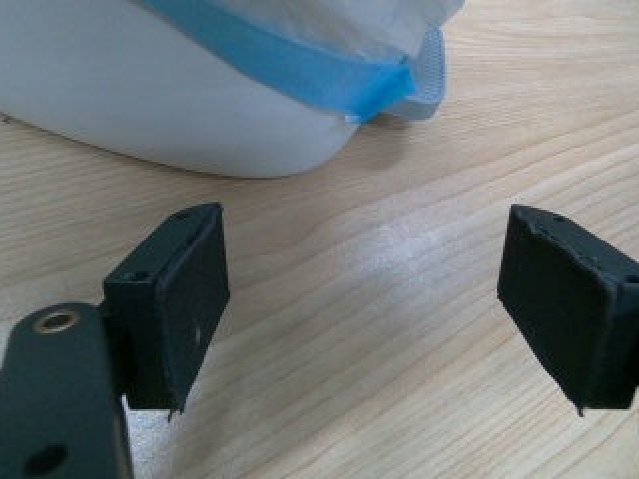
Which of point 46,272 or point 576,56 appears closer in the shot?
point 46,272

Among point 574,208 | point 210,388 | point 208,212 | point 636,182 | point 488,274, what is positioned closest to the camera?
point 208,212

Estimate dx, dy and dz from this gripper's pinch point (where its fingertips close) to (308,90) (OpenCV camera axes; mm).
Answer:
(-12, -41, 25)

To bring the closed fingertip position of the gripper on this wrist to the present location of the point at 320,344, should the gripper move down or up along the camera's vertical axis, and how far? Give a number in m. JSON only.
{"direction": "down", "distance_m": 0.040}

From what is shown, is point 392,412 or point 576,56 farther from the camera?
point 576,56

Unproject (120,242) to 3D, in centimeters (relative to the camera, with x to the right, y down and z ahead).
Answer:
(-6.7, 0.1, 14.9)

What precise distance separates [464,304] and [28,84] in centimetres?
17.0

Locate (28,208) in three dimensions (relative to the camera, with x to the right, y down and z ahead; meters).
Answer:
(-0.096, -0.010, 0.147)

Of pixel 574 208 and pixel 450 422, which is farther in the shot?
pixel 574 208

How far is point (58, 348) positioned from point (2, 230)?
0.098 meters

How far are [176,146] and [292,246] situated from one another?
2.13 inches

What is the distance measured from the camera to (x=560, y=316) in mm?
84

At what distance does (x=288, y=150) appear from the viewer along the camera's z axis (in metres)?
0.160

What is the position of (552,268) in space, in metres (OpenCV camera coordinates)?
(0.048, 0.006, 0.087)

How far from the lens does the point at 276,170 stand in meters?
0.171

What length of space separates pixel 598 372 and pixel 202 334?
77 millimetres

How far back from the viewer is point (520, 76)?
271mm

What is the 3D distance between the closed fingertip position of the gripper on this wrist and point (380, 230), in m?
0.073

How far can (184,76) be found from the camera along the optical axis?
0.418ft

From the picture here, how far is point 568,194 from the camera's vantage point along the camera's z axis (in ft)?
0.723

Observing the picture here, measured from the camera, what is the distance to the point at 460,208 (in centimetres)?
19.6

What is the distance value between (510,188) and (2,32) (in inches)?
8.12

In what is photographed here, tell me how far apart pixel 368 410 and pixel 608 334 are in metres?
0.083

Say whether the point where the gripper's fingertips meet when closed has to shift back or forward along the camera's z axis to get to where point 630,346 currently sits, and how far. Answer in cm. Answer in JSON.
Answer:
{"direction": "back", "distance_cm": 3.5}

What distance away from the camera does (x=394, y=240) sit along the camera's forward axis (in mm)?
177

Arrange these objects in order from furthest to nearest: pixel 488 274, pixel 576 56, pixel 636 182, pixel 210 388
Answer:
pixel 576 56
pixel 636 182
pixel 488 274
pixel 210 388

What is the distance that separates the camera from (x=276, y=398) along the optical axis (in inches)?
5.26
